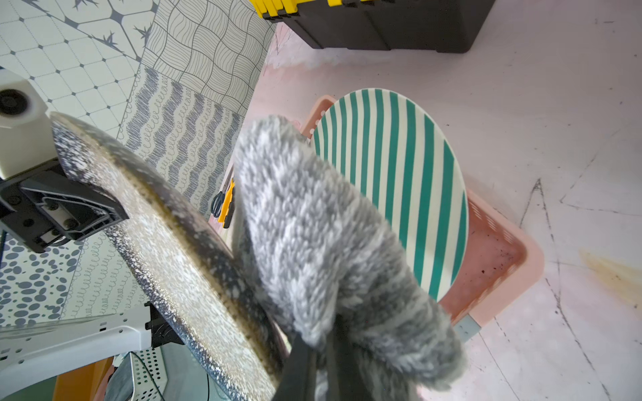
Okay, how far behind the pink perforated basket seen at (x=493, y=264) does pixel (x=146, y=22) sit, in centimetres?
28.7 centimeters.
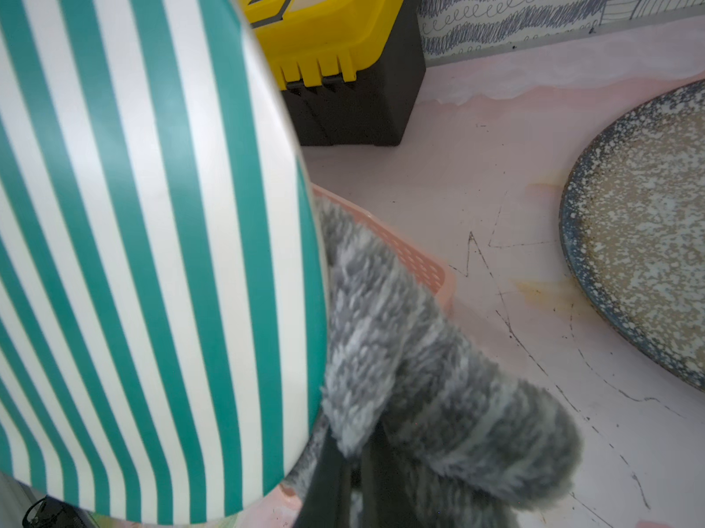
Okay, how far behind pixel (x=40, y=301) does pixel (x=551, y=24) sit, in centimetres?
30.3 centimeters.
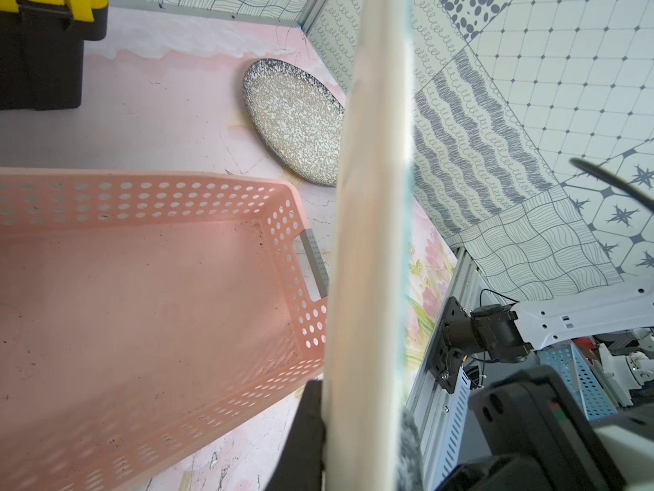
Okay, how far behind pixel (x=55, y=372) does pixel (x=610, y=363) sit, in centimetres?
82.0 centimeters.
